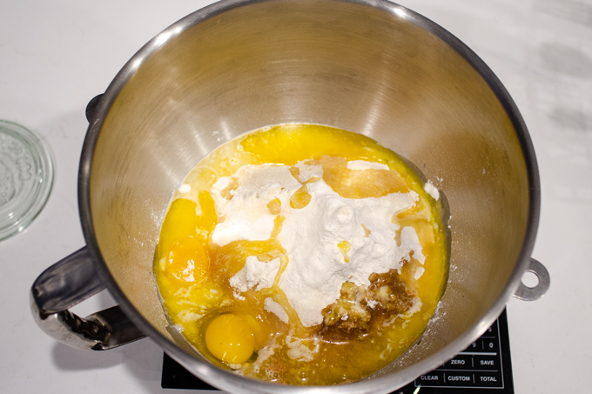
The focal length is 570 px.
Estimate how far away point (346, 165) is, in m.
0.45
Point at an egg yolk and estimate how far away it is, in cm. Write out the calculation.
Location: (230, 338)
Edges: (211, 321), (249, 357)
Size in the image = √((249 - 211)² + (357 - 321)²) = 52 px
Actual size ≈ 3.6 cm
Distance = focal length × actual size / size in the image = 570 × 3.6 / 52 = 39.5 cm
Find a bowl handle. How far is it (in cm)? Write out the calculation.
Location: (71, 293)
Edges: (43, 271), (117, 345)
Size in the image = √((117 - 43)² + (345 - 271)²) = 105 px
Actual size ≈ 5.5 cm
Distance = focal length × actual size / size in the image = 570 × 5.5 / 105 = 29.9 cm
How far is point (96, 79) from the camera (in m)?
0.46
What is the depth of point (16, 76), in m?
0.46
